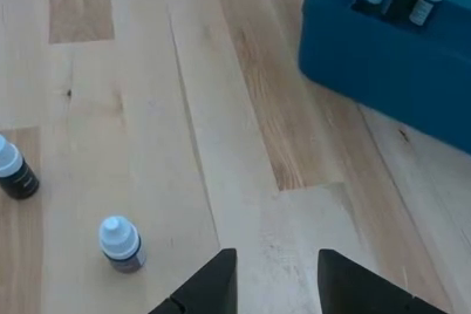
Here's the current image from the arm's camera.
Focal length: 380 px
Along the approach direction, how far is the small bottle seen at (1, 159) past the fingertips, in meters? 0.084
